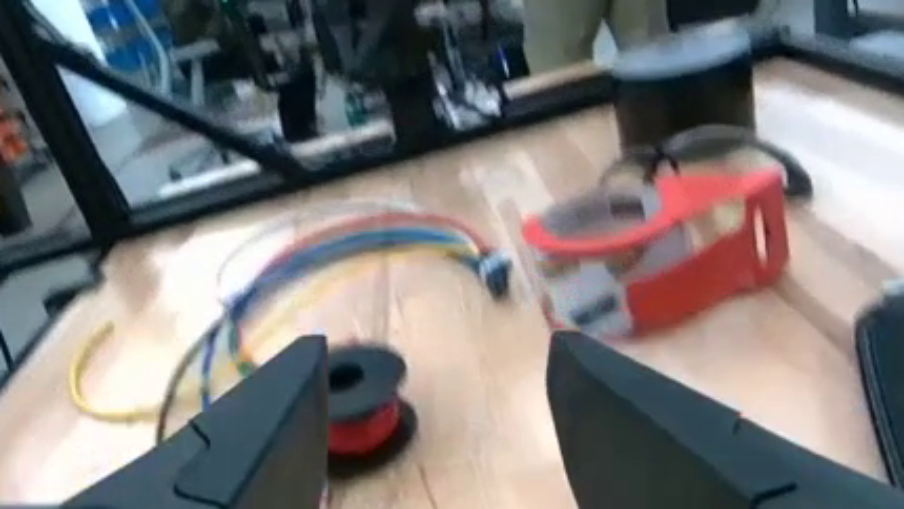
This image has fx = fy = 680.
(1) If we only count the gripper's forward direction, how far is the small black spool near x=366, y=369 from the fingertips? A rough figure will do. Say it as you would aloud.
Solution: Twenty-one centimetres.
(2) To line the tool tip up with the small black spool near x=366, y=369, do you move up or down in the image?
Solution: Down.
(3) So is the small black spool near x=366, y=369 left of the fingers, or right of them?
Solution: Left.
